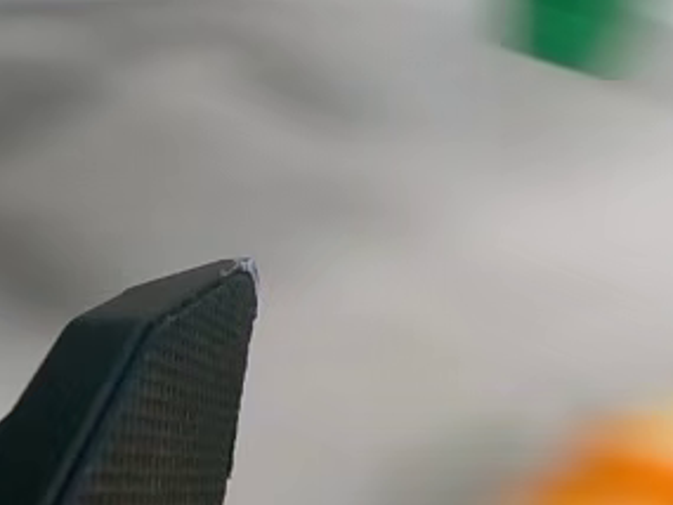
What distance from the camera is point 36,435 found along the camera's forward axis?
6.9 centimetres

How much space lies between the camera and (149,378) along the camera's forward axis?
7.6 cm

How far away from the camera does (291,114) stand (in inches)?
9.49

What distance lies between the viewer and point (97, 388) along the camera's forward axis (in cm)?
7.2

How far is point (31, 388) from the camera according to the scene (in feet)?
0.243

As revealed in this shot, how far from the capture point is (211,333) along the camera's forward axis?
3.57 inches

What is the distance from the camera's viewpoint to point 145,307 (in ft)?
0.273

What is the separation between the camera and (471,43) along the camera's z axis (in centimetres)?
24.6

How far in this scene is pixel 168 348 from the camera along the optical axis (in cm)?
8.1
